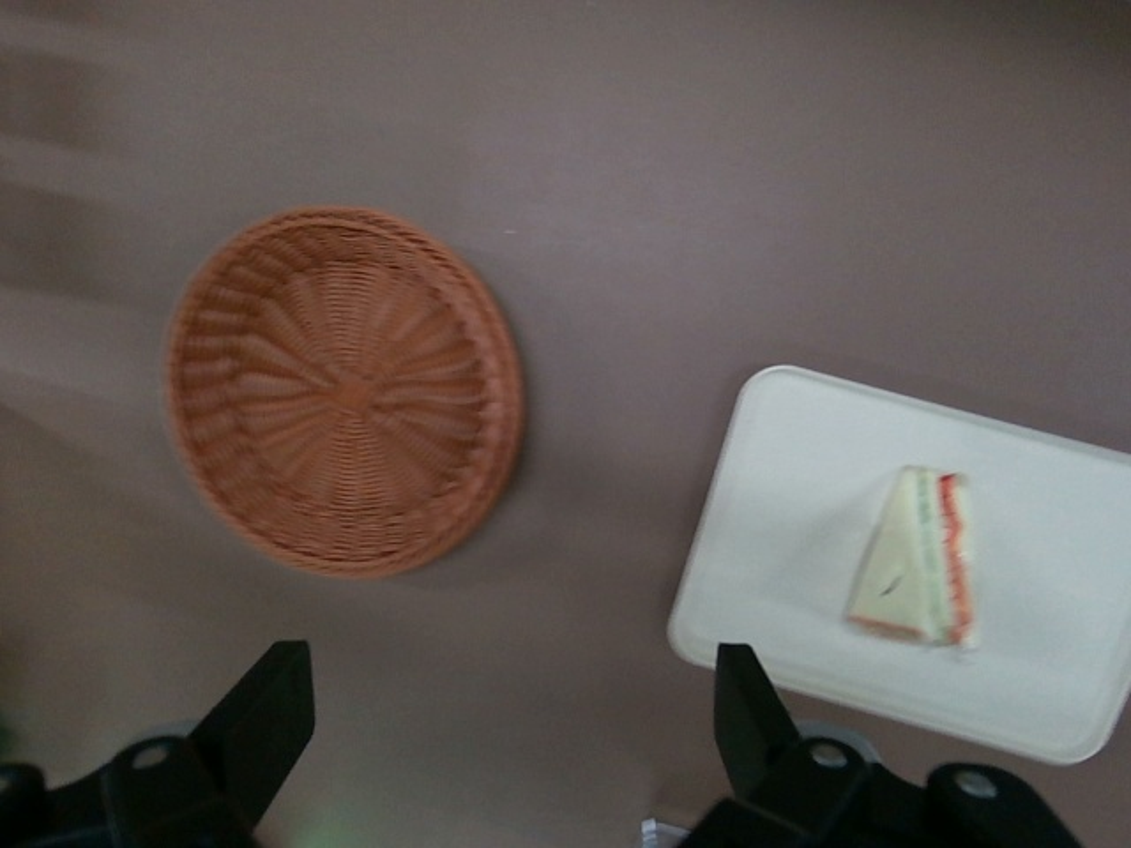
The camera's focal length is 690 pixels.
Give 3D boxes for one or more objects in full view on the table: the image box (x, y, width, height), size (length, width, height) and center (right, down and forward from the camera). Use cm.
- brown wicker basket: [168, 207, 355, 369]; [28.4, 28.2, 5.9]; [-17.5, -2.4, 56.4] cm

